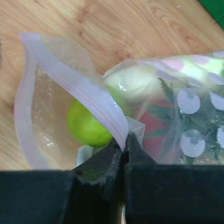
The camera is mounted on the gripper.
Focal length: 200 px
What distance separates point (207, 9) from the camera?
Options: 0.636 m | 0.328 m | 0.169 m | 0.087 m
0.328 m
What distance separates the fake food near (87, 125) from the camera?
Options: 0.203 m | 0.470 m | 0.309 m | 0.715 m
0.203 m
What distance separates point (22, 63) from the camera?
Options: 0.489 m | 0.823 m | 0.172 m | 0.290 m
0.290 m
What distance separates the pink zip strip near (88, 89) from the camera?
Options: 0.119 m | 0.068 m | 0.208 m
0.119 m
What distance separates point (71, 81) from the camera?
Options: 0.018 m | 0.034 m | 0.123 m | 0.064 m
0.123 m
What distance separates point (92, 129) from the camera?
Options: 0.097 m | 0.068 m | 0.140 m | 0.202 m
0.202 m
